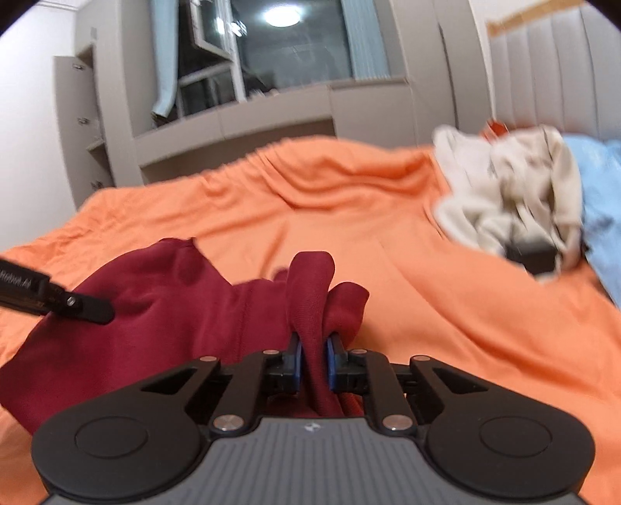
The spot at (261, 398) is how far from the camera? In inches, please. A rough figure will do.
3in
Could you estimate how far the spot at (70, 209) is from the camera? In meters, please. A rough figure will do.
1.55m
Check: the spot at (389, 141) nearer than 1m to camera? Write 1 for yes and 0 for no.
0
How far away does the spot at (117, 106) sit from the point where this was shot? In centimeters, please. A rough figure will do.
147cm
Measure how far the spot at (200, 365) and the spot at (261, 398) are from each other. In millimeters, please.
25mm
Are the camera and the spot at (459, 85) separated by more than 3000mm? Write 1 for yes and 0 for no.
0
